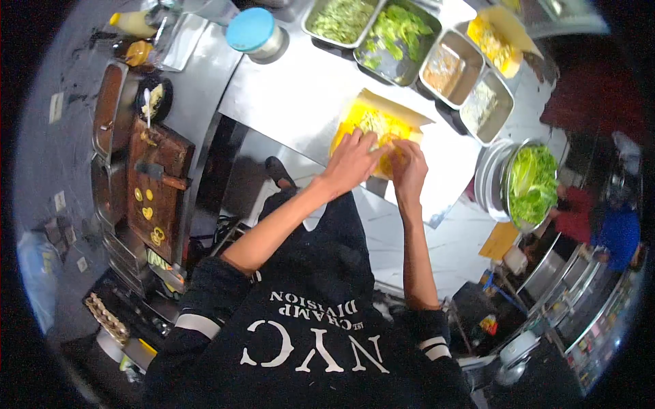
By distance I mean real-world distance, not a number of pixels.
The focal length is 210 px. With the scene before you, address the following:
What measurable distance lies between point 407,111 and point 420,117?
0.035m

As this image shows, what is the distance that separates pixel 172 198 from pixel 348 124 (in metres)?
0.570

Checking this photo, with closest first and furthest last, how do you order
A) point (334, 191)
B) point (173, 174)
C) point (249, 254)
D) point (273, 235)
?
point (249, 254) → point (273, 235) → point (334, 191) → point (173, 174)

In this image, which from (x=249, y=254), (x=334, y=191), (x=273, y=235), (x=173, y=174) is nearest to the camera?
(x=249, y=254)

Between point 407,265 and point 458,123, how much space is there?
0.372m

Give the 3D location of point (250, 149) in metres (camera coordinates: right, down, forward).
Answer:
(-0.481, -0.288, 1.124)

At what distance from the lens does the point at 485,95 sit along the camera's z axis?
39.7 cm

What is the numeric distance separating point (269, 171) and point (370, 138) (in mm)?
1118

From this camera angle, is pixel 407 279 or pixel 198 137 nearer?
pixel 407 279

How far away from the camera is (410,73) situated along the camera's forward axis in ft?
1.311

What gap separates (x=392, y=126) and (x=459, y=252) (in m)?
1.639

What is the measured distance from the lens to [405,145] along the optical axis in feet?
1.352

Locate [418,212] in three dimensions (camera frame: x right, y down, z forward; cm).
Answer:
(17.3, 2.9, 40.3)

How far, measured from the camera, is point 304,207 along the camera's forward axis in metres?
0.369

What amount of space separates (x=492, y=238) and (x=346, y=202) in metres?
1.771

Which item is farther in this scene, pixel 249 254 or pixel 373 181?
pixel 373 181

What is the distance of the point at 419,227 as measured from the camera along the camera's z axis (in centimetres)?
39.6

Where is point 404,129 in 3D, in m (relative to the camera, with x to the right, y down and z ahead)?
(0.163, -0.161, 0.447)

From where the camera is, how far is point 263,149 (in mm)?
1222

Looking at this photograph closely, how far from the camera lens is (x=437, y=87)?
1.353ft

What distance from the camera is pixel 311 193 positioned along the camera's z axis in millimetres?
374

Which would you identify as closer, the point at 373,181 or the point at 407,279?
the point at 407,279

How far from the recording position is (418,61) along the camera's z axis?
387 mm
